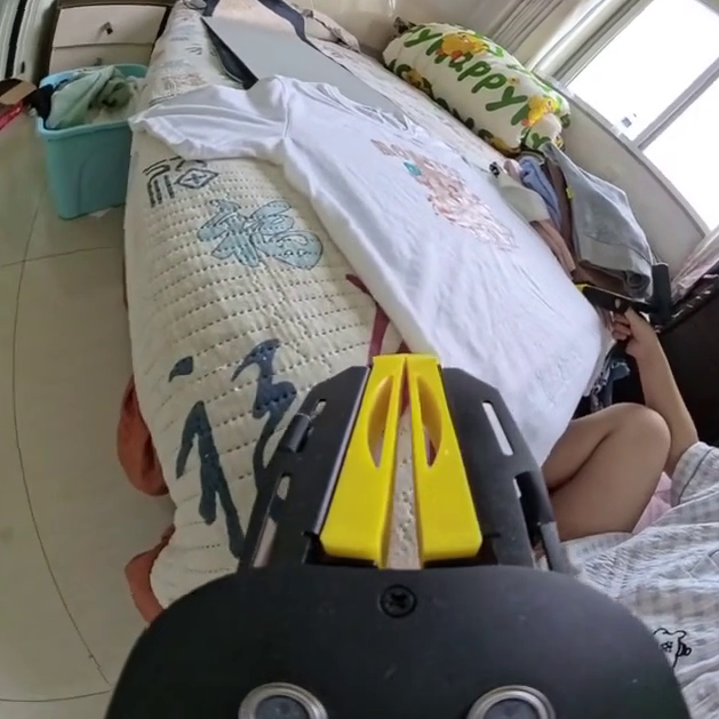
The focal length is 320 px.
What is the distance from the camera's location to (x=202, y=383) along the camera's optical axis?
15.9 centimetres

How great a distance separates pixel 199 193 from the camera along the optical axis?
0.716 feet

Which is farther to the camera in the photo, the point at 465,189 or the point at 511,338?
the point at 465,189

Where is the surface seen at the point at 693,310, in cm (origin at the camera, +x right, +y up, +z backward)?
(117.0, 16.9, -72.1)

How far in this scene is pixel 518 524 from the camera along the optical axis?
59mm

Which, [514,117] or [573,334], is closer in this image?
[573,334]

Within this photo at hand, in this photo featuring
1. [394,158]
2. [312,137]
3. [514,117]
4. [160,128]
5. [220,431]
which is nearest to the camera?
[220,431]

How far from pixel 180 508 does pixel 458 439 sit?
0.521ft

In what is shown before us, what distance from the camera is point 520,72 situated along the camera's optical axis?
1.048 m

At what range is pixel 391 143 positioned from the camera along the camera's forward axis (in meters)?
0.425

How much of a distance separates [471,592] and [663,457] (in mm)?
602

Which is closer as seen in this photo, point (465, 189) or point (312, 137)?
point (312, 137)

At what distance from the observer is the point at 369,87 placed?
0.696m

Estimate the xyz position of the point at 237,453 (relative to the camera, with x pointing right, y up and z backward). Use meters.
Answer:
(-0.060, -0.045, -0.147)

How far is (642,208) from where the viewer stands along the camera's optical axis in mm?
1130

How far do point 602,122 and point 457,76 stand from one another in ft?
2.951

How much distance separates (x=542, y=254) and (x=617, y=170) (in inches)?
59.67

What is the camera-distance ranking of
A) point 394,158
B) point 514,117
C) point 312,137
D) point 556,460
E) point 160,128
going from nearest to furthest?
point 160,128
point 312,137
point 394,158
point 556,460
point 514,117

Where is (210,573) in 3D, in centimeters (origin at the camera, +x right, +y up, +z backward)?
(-8.2, -11.1, -14.0)

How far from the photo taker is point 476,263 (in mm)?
312

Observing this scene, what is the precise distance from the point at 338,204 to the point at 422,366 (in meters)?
0.198

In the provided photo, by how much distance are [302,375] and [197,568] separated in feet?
0.405

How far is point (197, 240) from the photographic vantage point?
0.641ft
